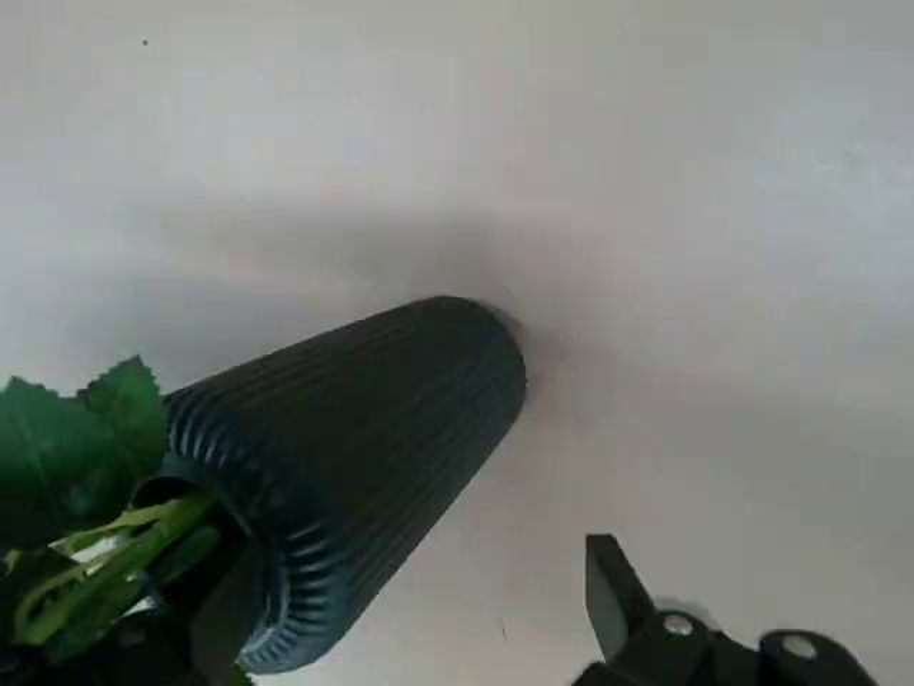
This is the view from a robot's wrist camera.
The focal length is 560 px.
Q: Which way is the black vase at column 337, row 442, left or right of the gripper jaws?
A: left
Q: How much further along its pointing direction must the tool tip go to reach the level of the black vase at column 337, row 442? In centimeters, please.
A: 2.2
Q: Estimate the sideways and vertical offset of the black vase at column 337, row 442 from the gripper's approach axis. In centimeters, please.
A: left 3.0 / up 2.2
